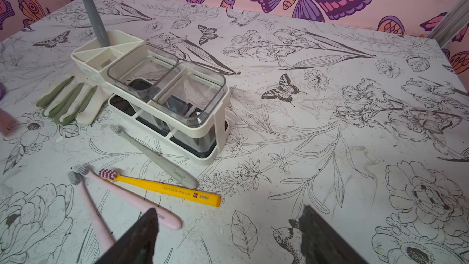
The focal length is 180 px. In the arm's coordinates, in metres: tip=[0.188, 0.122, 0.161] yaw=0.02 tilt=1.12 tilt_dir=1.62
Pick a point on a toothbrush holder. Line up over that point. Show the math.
Toothbrush holder: pixel (220, 137)
Going straight down, the gripper lands at: (235, 244)
Offset right in the picture ≈ -0.021 m
Offset up in the picture ≈ 0.118 m
Picture right, in the arm's axes = (cos(yaw), sin(yaw)) = (cos(0.02), sin(0.02)) = (1.000, 0.020)
Picture up, in the arm's axes = (-sin(yaw), cos(yaw)) = (-0.020, 1.000)
Move = offset right × picture right + offset up × picture up = -0.021 × (1.000, 0.020) + 0.118 × (-0.020, 1.000) = (-0.023, 0.118) m
New position = tip + move = (0.188, 0.122) + (-0.023, 0.118) = (0.165, 0.240) m
Length of the move = √((-0.023)² + 0.118²) = 0.120 m
Lined up before moving (within 0.02 m)? 0.120 ≥ 0.02, so no
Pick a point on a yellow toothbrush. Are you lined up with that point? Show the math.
Yellow toothbrush: pixel (167, 189)
Going straight down, the gripper lands at: (235, 244)
Offset right in the picture ≈ -0.095 m
Offset up in the picture ≈ 0.059 m
Picture right, in the arm's axes = (cos(yaw), sin(yaw)) = (cos(0.02), sin(0.02)) = (1.000, 0.020)
Picture up, in the arm's axes = (-sin(yaw), cos(yaw)) = (-0.020, 1.000)
Move = offset right × picture right + offset up × picture up = -0.095 × (1.000, 0.020) + 0.059 × (-0.020, 1.000) = (-0.096, 0.057) m
New position = tip + move = (0.188, 0.122) + (-0.096, 0.057) = (0.092, 0.179) m
Length of the move = √((-0.096)² + 0.057²) = 0.112 m
Lined up (within 0.02 m)? 0.112 ≥ 0.02, so no
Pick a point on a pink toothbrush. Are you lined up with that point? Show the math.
Pink toothbrush: pixel (135, 199)
Going straight down, the gripper lands at: (235, 244)
Offset right in the picture ≈ -0.138 m
Offset up in the picture ≈ 0.046 m
Picture right, in the arm's axes = (cos(yaw), sin(yaw)) = (cos(0.02), sin(0.02)) = (1.000, 0.020)
Picture up, in the arm's axes = (-sin(yaw), cos(yaw)) = (-0.020, 1.000)
Move = offset right × picture right + offset up × picture up = -0.138 × (1.000, 0.020) + 0.046 × (-0.020, 1.000) = (-0.139, 0.043) m
New position = tip + move = (0.188, 0.122) + (-0.139, 0.043) = (0.049, 0.165) m
Length of the move = √((-0.139)² + 0.043²) = 0.145 m
Lined up (within 0.02 m)? 0.145 ≥ 0.02, so no
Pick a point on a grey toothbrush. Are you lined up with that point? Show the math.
Grey toothbrush: pixel (92, 10)
Going straight down, the gripper lands at: (235, 244)
Offset right in the picture ≈ -0.190 m
Offset up in the picture ≈ 0.235 m
Picture right, in the arm's axes = (cos(yaw), sin(yaw)) = (cos(0.02), sin(0.02)) = (1.000, 0.020)
Picture up, in the arm's axes = (-sin(yaw), cos(yaw)) = (-0.020, 1.000)
Move = offset right × picture right + offset up × picture up = -0.190 × (1.000, 0.020) + 0.235 × (-0.020, 1.000) = (-0.195, 0.231) m
New position = tip + move = (0.188, 0.122) + (-0.195, 0.231) = (-0.007, 0.353) m
Length of the move = √((-0.195)² + 0.231²) = 0.302 m
Lined up (within 0.02 m)? 0.302 ≥ 0.02, so no
